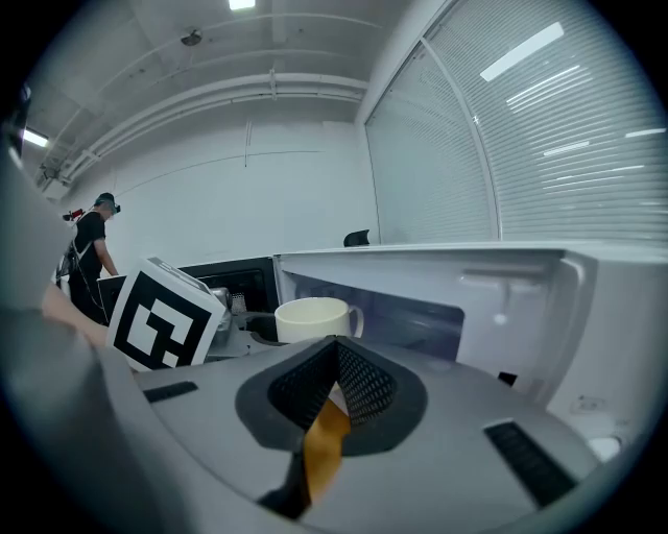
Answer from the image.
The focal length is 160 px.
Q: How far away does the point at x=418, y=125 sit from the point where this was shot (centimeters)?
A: About 83.6 centimeters.
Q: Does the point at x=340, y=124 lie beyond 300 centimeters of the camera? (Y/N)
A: N
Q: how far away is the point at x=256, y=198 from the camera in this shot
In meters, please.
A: Close to 1.646 meters.
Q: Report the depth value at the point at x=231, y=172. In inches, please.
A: The point at x=231, y=172 sits about 61.1 inches away.
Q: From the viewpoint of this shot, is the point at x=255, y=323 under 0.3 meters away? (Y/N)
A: Y
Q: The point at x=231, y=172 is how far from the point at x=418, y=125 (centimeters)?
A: The distance is about 199.4 centimeters.
